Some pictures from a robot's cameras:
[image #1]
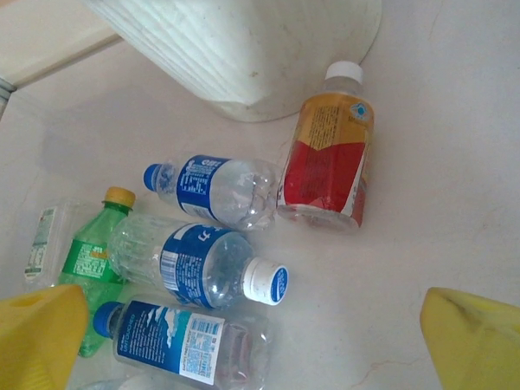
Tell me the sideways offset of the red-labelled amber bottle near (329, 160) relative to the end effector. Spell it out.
Five centimetres to the right.
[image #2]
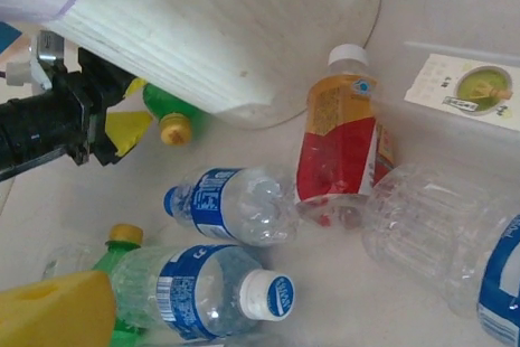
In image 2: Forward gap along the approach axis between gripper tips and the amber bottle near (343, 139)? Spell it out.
Seventeen centimetres.
